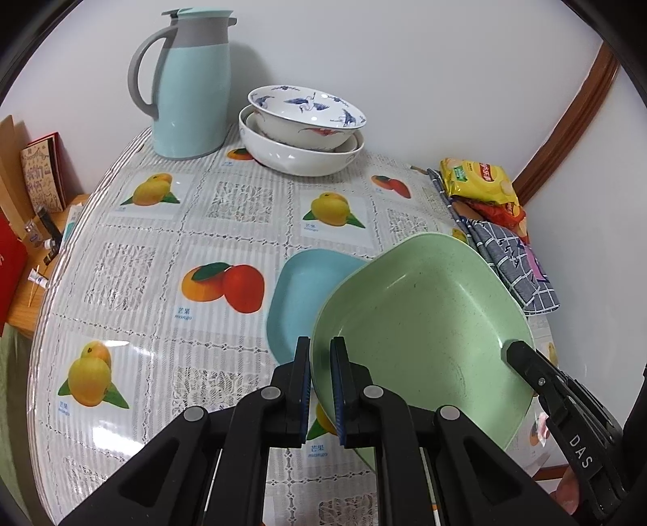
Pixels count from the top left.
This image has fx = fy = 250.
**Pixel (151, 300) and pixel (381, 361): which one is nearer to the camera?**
Pixel (381, 361).

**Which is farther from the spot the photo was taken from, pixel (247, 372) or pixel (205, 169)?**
Pixel (205, 169).

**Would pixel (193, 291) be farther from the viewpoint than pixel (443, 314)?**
Yes.

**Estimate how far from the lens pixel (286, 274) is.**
23.7 centimetres.

